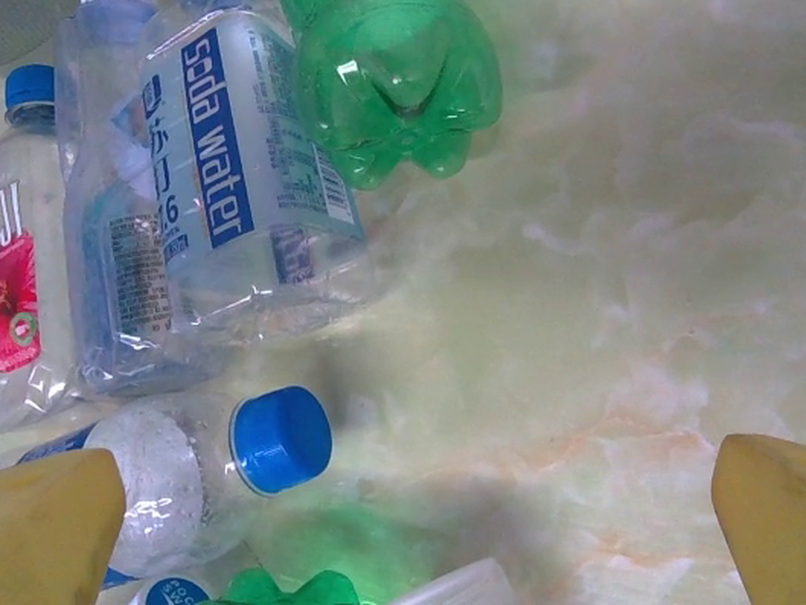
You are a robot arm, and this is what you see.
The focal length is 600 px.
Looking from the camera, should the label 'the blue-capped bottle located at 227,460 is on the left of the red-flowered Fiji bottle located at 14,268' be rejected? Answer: yes
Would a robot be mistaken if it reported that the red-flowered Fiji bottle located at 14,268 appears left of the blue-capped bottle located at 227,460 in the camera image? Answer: no
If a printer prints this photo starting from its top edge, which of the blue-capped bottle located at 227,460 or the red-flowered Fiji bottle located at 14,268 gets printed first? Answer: the red-flowered Fiji bottle
